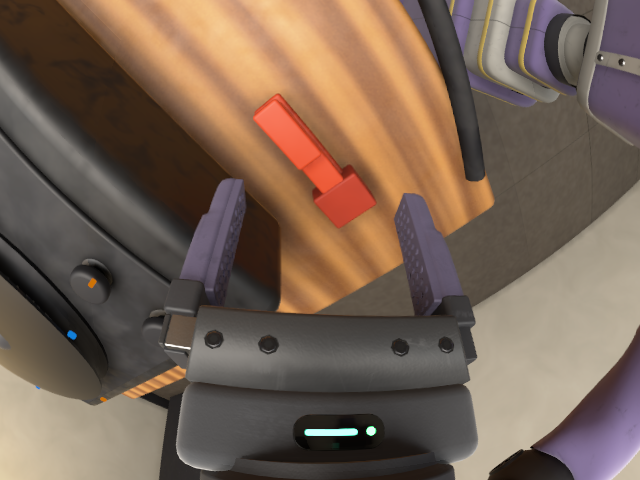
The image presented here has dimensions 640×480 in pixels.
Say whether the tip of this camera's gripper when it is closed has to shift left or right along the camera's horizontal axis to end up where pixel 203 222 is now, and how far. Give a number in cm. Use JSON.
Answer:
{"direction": "left", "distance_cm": 4.3}

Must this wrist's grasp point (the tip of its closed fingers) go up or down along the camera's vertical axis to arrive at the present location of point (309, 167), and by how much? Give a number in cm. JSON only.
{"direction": "up", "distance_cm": 4.8}

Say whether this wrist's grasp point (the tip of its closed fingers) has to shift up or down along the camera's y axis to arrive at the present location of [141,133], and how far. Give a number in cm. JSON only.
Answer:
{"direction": "up", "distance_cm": 6.0}

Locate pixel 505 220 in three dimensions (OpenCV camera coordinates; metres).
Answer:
(0.975, -0.102, 1.339)

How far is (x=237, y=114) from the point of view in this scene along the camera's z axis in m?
0.250

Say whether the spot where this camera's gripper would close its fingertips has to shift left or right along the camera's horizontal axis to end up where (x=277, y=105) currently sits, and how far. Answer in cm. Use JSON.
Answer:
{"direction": "left", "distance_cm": 3.6}

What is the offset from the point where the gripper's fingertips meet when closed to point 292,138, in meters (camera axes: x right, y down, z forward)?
(-0.025, -0.068, 0.110)

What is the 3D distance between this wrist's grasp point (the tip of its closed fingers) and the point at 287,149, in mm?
133

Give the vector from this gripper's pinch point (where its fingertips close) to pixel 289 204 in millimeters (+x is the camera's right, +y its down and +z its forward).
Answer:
(-34, -20, 186)

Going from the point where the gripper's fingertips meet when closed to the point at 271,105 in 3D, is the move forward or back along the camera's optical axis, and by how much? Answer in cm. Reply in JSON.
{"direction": "forward", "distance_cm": 9.1}

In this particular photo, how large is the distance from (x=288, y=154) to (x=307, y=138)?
0.071 feet

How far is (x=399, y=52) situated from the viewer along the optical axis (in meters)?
0.226

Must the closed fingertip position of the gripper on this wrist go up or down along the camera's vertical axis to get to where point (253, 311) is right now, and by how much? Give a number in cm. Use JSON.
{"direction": "down", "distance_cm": 3.6}

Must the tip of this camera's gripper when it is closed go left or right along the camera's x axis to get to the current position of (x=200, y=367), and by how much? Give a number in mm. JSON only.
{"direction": "left", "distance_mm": 28}

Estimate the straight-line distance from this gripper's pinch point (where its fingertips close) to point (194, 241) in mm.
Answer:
59

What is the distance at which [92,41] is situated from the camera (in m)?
0.162

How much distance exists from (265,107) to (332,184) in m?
0.097

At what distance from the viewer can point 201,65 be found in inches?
8.52

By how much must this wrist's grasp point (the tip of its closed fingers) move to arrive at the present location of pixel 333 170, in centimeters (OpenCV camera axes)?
(1.1, -4.7, 14.1)
